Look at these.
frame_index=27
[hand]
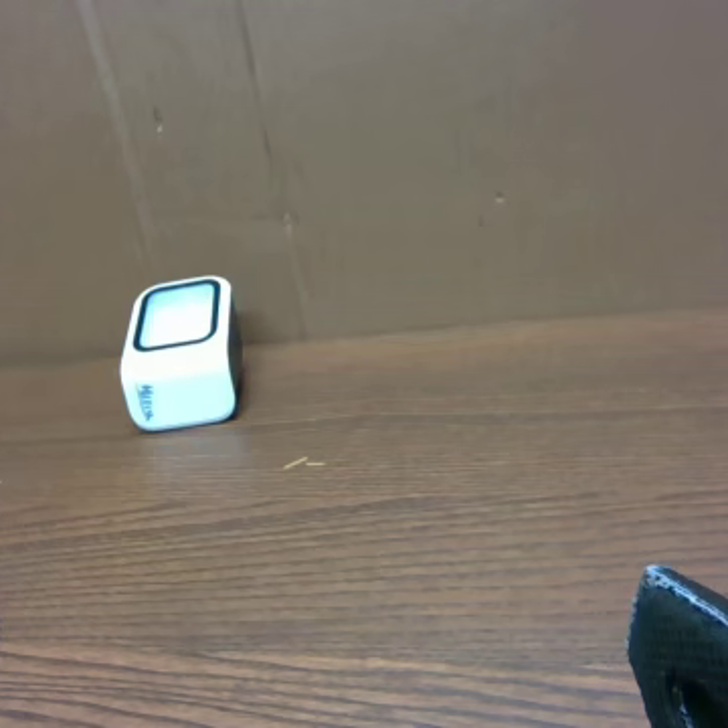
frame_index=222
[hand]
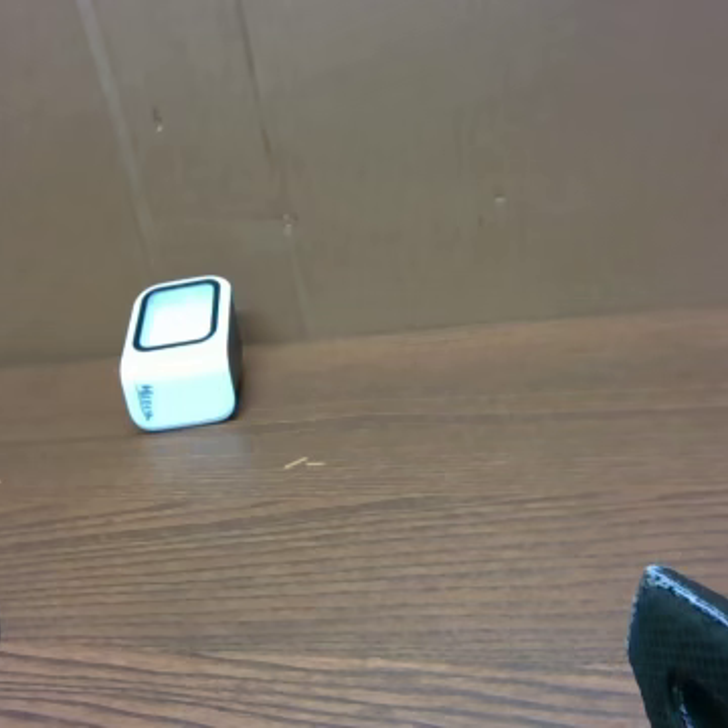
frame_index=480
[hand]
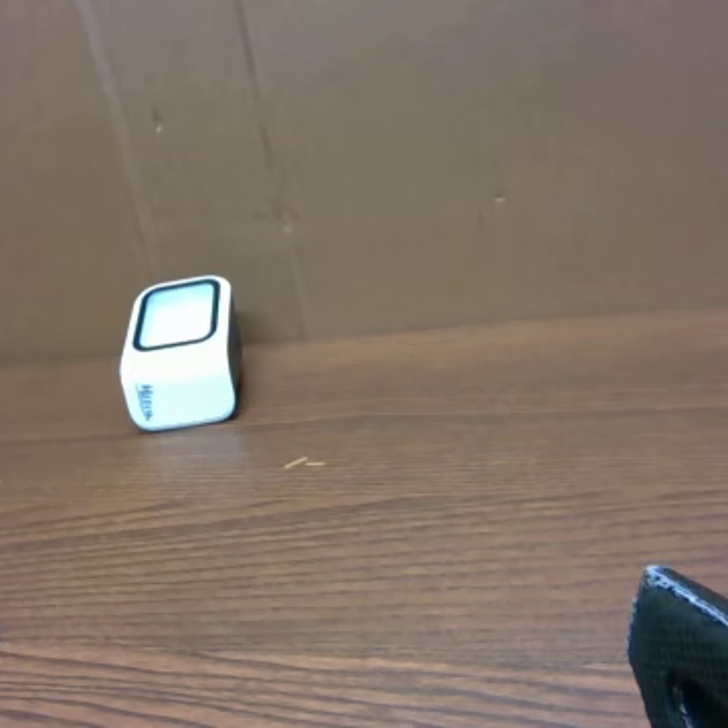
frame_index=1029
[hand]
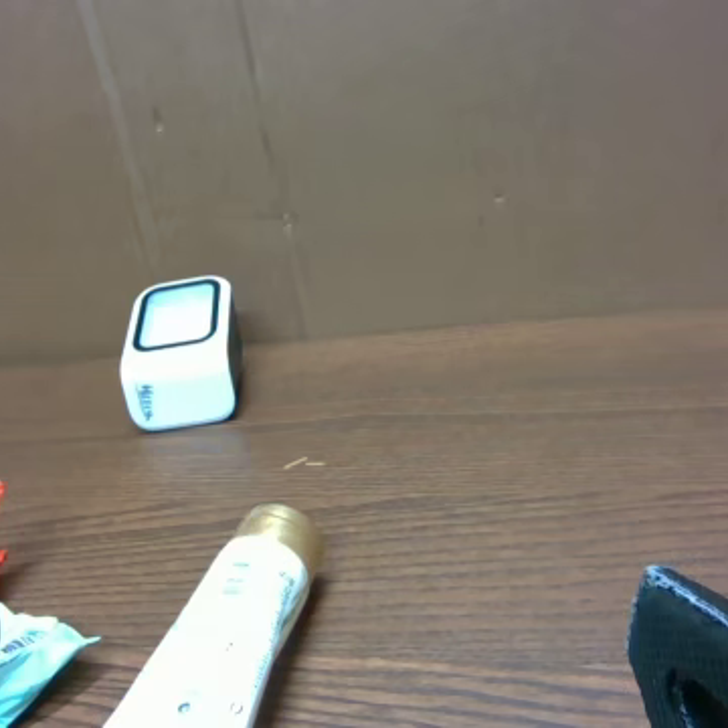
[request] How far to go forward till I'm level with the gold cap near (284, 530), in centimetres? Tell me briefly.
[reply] The gold cap near (284, 530): 19.6 cm.
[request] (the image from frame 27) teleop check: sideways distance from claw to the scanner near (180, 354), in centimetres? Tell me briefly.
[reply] I'd say 10.5 cm left.
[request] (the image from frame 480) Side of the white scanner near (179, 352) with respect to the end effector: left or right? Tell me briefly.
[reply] Left for the white scanner near (179, 352).
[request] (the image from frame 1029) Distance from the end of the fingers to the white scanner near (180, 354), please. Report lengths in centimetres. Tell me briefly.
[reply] 44.2 cm in a straight line.
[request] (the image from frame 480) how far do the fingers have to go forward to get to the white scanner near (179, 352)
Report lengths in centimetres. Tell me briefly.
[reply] The white scanner near (179, 352): 40.7 cm.
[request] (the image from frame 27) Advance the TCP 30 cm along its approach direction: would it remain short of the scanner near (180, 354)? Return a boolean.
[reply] True
